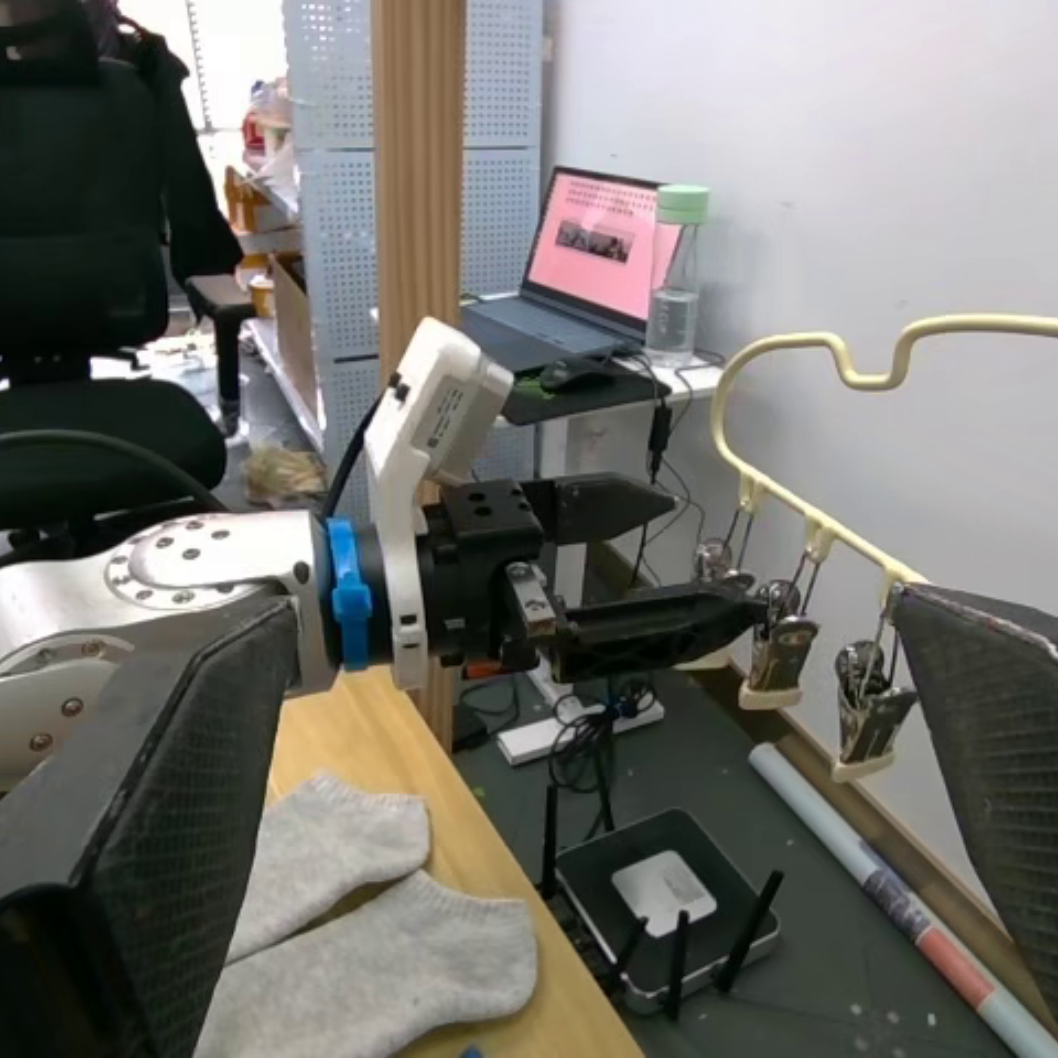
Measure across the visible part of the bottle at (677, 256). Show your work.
True size: about 25.9 cm
Opposite edges: (668, 367), (683, 187)
Size in pixels = sqrt((683 - 668)^2 + (367 - 187)^2) = 181 px
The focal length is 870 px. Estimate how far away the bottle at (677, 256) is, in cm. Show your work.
Depth = focal length * true size / size in pixels = 870 * 25.9 / 181 = 124.5 cm
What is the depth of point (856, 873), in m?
1.236
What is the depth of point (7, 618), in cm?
23.5
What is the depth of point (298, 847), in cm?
45.5
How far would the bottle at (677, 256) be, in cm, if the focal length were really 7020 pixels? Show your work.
Depth = focal length * true size / size in pixels = 7020 * 25.9 / 181 = 1004.5 cm
